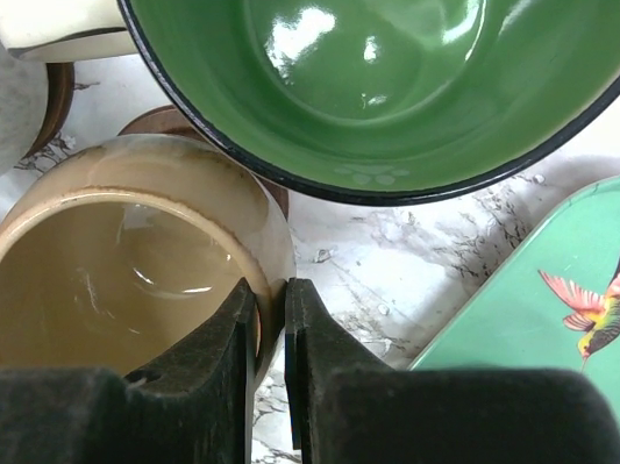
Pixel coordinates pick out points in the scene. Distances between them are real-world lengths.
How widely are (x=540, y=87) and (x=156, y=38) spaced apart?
7.8 cm

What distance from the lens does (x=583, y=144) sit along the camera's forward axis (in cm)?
20.1

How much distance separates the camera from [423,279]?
0.225 metres

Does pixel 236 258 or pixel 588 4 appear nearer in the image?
pixel 588 4

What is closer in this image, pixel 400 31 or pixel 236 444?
pixel 236 444

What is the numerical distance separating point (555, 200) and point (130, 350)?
19.3 cm

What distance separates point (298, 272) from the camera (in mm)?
227

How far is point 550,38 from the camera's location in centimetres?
10.1

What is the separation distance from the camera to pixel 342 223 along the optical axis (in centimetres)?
21.8

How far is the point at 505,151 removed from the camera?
0.089 meters

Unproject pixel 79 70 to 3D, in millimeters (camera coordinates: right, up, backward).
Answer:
(-104, 73, -201)

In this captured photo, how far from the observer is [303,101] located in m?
0.192

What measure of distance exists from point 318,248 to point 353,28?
99 mm

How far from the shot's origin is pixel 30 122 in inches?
6.78

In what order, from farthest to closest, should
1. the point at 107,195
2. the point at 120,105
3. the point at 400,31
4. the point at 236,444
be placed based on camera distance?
1. the point at 120,105
2. the point at 400,31
3. the point at 107,195
4. the point at 236,444

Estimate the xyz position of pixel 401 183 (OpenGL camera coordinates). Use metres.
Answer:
(0.018, 0.010, -0.091)

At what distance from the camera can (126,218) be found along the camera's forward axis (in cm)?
17.7

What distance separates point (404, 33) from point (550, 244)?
0.379ft

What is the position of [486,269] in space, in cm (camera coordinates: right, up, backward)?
(8.4, -1.8, -22.1)

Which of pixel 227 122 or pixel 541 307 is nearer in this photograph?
pixel 227 122

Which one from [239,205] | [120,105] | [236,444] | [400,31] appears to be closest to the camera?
[236,444]

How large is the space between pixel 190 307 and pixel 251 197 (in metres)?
0.069
